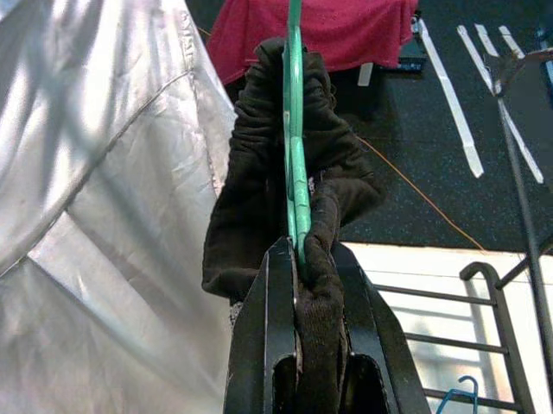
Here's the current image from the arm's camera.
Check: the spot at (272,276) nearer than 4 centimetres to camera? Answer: no
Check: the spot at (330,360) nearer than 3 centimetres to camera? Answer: no
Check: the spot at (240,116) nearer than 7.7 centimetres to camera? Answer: no
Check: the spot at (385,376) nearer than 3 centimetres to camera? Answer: no
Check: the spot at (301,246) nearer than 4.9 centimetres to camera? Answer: no
